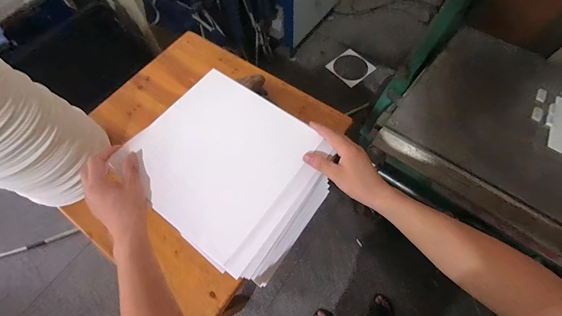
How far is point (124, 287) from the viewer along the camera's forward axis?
36.1 centimetres

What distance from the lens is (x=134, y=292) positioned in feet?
1.16

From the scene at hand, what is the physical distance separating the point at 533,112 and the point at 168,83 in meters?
1.14

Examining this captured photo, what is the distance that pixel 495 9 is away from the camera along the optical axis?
1.02 m

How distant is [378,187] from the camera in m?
0.40

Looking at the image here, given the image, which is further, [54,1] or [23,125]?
[54,1]

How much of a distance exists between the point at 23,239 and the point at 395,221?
2.01 meters

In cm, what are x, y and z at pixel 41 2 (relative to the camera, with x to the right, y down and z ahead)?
(-110.2, -71.9, 124.9)

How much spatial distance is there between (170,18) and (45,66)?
654mm

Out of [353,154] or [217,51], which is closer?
[353,154]

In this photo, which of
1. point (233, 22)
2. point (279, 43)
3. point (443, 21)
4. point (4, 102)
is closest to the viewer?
point (4, 102)

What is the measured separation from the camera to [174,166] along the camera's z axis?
463mm

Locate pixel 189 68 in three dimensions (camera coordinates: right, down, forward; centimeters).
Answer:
(-34.3, -33.5, 101.3)

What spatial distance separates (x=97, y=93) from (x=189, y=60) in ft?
2.70

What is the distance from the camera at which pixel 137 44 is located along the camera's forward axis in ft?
5.10

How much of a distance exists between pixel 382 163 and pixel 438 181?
275 millimetres

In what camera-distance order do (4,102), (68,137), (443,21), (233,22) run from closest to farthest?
(4,102) → (68,137) → (443,21) → (233,22)

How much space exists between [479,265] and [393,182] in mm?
495

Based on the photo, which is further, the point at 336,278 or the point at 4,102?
the point at 336,278

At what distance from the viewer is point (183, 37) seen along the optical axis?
1.07m

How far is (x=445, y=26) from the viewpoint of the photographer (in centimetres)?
122.5

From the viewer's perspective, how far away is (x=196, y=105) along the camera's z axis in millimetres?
509

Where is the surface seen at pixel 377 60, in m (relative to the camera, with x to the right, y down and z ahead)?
(0.703, -0.711, 1.975)
